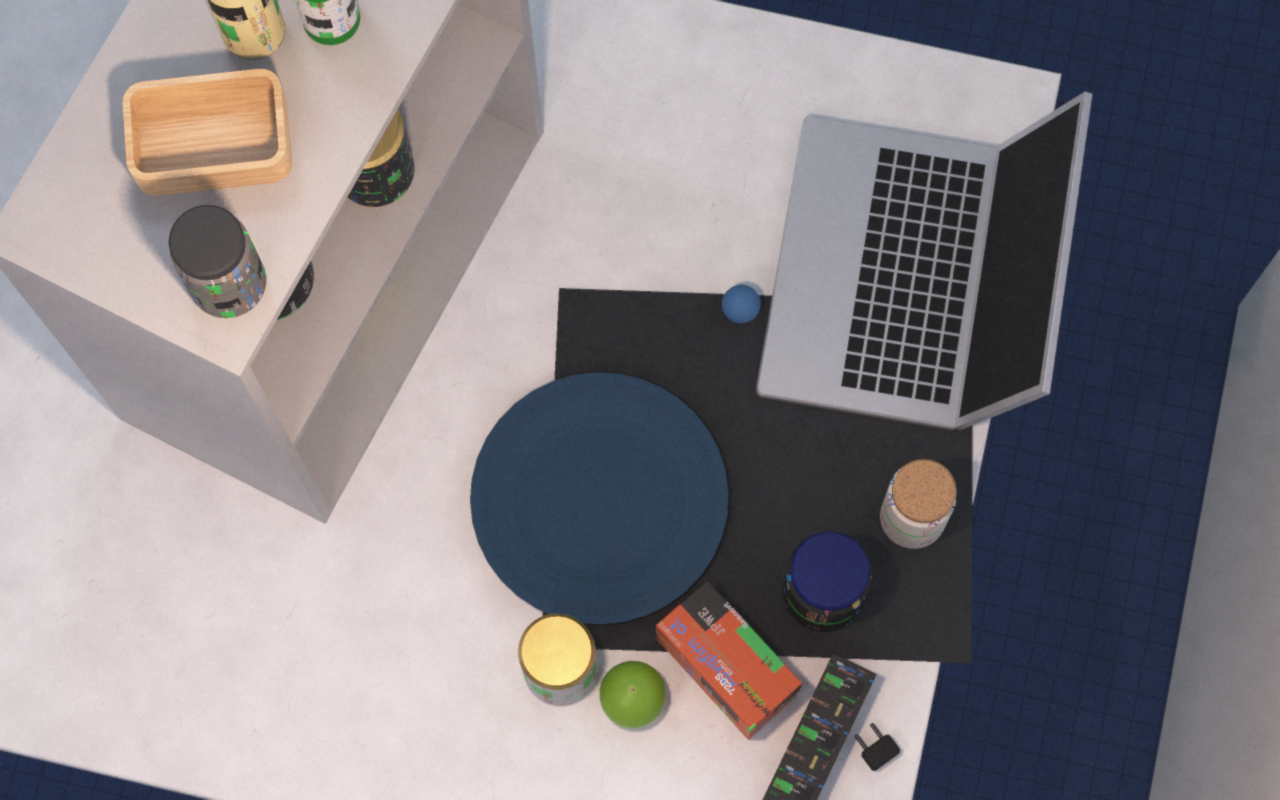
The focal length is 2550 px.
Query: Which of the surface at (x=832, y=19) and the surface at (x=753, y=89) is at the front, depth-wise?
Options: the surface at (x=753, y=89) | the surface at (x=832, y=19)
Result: the surface at (x=753, y=89)
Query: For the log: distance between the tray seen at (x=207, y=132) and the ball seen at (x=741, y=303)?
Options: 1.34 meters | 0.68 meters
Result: 0.68 meters
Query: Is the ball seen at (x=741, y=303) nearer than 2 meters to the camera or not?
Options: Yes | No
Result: No
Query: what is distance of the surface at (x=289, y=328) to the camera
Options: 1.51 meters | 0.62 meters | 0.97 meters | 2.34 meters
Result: 2.34 meters
